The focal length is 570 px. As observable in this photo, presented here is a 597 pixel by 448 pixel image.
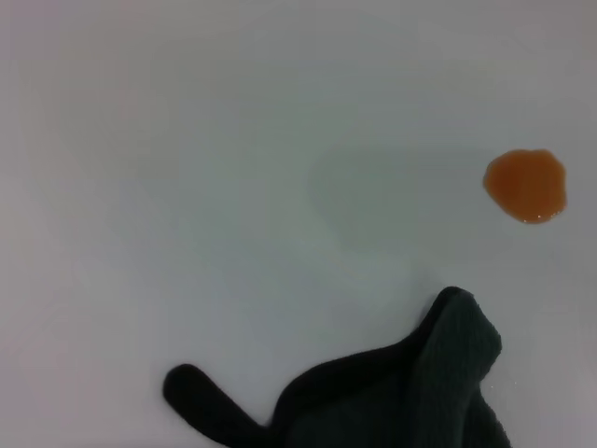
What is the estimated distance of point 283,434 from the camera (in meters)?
0.22

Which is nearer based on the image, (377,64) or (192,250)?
(192,250)

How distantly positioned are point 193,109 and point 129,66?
1.94 inches

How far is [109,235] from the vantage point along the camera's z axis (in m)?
0.26

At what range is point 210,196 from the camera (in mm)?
278

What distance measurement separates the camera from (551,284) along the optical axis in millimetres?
262

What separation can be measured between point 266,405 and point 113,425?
2.31 inches

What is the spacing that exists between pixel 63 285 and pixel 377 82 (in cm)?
19.9

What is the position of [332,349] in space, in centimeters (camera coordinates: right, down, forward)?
(1.7, 5.2, 24.0)

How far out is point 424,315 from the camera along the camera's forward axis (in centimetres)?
25.0

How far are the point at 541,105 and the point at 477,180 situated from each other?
0.07 meters

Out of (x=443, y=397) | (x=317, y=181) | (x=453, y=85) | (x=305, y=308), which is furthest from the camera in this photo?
(x=453, y=85)

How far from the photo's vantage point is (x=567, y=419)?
0.23 meters

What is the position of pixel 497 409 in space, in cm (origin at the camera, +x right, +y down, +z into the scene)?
(8.2, 7.3, 23.0)

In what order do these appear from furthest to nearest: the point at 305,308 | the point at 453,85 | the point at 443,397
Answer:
the point at 453,85 > the point at 305,308 > the point at 443,397

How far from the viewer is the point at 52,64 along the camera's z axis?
0.32m

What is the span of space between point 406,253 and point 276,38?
0.16 metres

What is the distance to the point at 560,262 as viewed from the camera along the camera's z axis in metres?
0.27

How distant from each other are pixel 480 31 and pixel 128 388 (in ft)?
0.95

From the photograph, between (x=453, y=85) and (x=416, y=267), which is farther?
(x=453, y=85)

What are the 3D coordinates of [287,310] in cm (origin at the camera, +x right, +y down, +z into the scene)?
(-0.2, 3.7, 24.8)

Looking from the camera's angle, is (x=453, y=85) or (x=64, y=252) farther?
(x=453, y=85)

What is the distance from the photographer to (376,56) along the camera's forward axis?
337 mm
